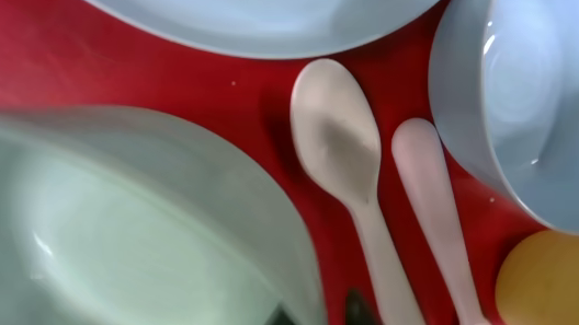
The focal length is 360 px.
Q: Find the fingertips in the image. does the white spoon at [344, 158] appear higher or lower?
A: higher
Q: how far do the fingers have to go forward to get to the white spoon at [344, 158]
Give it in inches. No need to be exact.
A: 2 inches
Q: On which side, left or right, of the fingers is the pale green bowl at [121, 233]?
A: left
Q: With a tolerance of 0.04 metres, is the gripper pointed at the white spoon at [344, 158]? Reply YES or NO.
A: YES
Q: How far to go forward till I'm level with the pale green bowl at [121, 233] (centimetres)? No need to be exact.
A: 3 centimetres
